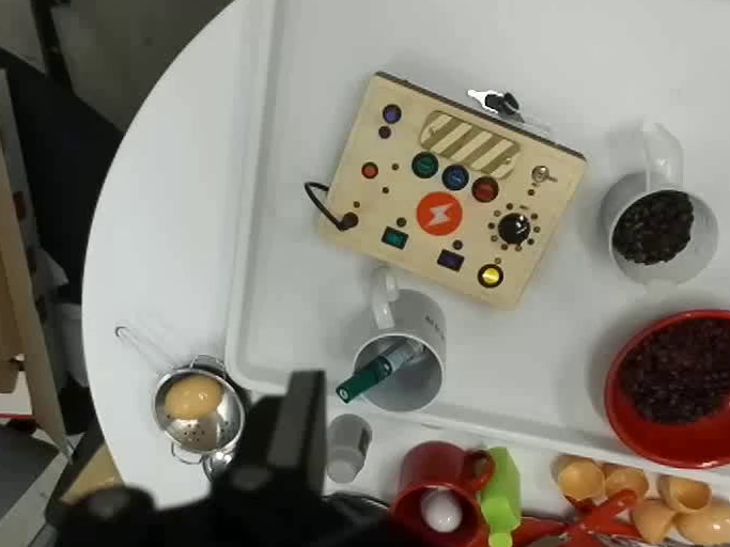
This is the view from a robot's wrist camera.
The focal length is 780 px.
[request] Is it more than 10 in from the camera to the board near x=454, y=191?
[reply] yes
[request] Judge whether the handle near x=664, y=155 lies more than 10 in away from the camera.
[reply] yes
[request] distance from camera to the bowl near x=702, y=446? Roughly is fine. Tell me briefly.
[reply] The bowl near x=702, y=446 sits 29 in from the camera.
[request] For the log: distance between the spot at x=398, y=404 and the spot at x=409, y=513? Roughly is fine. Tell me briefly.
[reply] The estimated distance from the spot at x=409, y=513 to the spot at x=398, y=404 is 6 in.
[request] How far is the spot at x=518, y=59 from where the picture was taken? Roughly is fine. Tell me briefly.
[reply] Seen from the camera, the spot at x=518, y=59 lies at a depth of 26 in.
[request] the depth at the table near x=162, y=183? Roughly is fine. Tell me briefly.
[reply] The table near x=162, y=183 has a depth from the camera of 29 in.
